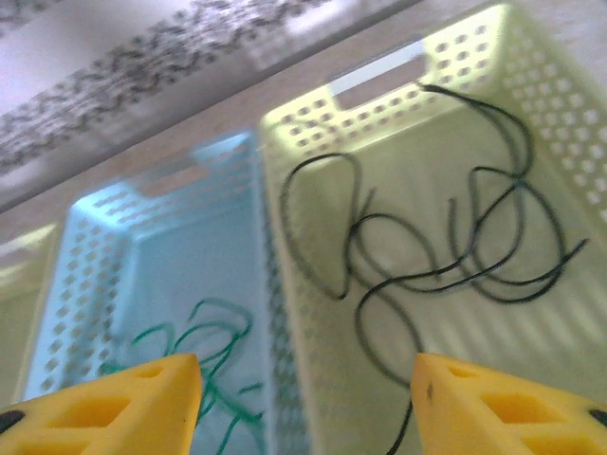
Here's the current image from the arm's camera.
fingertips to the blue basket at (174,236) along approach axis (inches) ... 11.6
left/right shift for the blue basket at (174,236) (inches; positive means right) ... -5.5
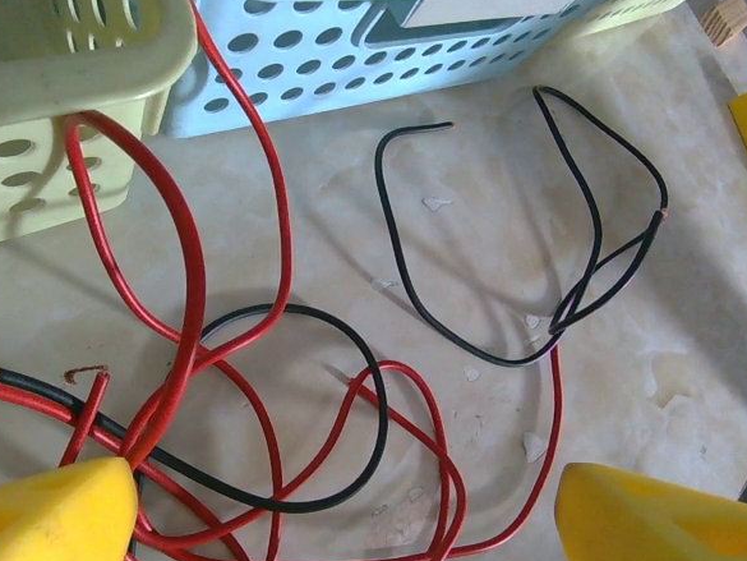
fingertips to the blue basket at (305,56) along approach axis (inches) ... 4.3
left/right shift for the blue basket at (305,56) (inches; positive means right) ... -0.5
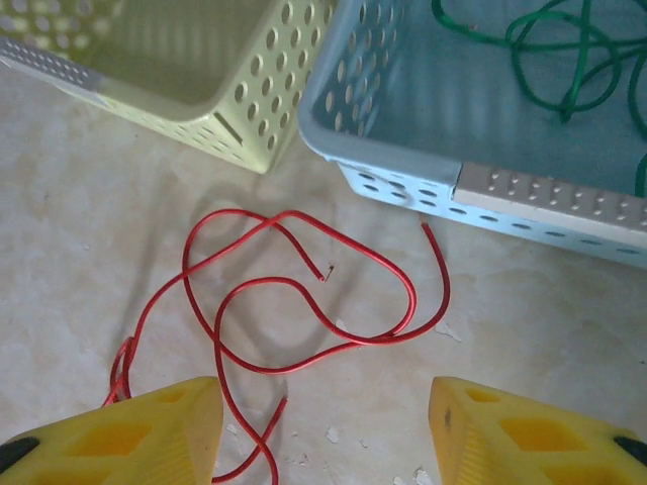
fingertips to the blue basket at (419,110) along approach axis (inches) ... 6.8
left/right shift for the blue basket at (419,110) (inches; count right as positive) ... 2.2
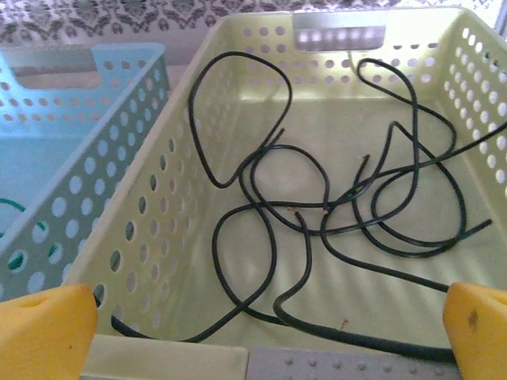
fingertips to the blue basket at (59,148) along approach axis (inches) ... 8.7
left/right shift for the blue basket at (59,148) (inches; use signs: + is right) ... -7.3
